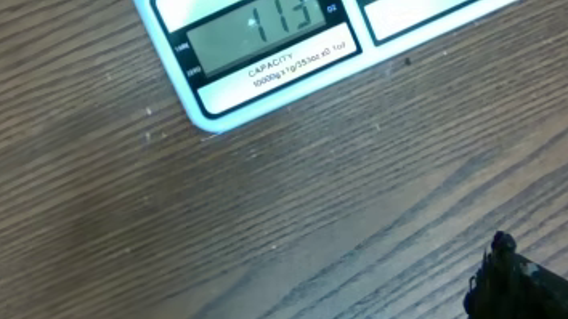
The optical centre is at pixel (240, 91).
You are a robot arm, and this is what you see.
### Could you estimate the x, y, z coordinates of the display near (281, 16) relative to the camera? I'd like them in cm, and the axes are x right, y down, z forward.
(1.6, -2.9, 20.5)

